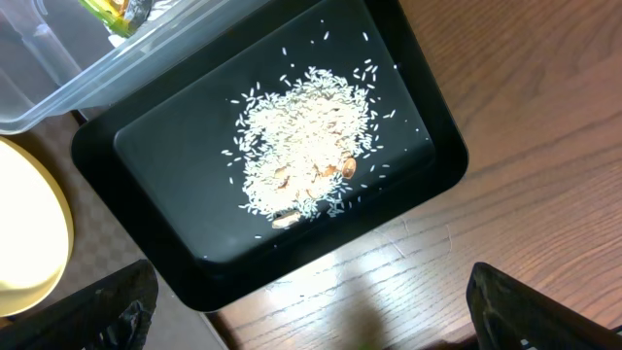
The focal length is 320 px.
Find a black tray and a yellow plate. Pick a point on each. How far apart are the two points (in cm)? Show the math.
Black tray: at (150, 160), depth ≈ 28.1 cm
Yellow plate: at (35, 214), depth ≈ 29.3 cm
Difference across the image ≈ 12.5 cm
Depth difference = 29.3 - 28.1 = 1.2 cm
Distance = √(difference across the image² + depth difference²) = √(12.5² + 1.2²) = 12.6 cm
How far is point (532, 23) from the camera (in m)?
0.256
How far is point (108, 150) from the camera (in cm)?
27.2
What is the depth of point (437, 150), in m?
0.277
